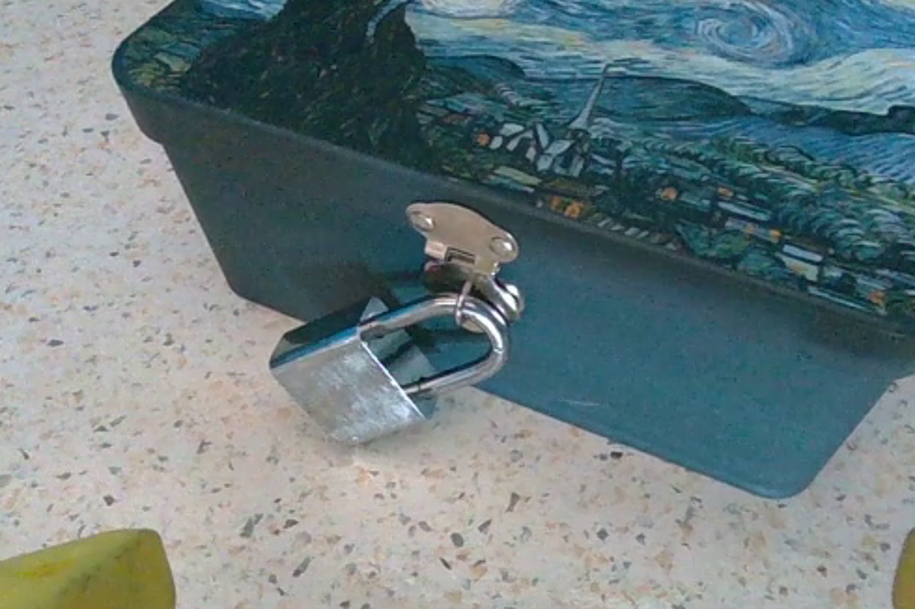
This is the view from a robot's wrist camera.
The gripper's remaining advance to be level with the small silver padlock near column 378, row 374 is 6.7 cm.
The remaining forward travel before the fingers are even with the blue swirl-painted box near column 667, row 43 is 9.6 cm.
The sideways correction needed to align the end effector with the blue swirl-painted box near column 667, row 43 is 3.0 cm to the right.
Relative to the end effector, the small silver padlock near column 378, row 374 falls on the left.
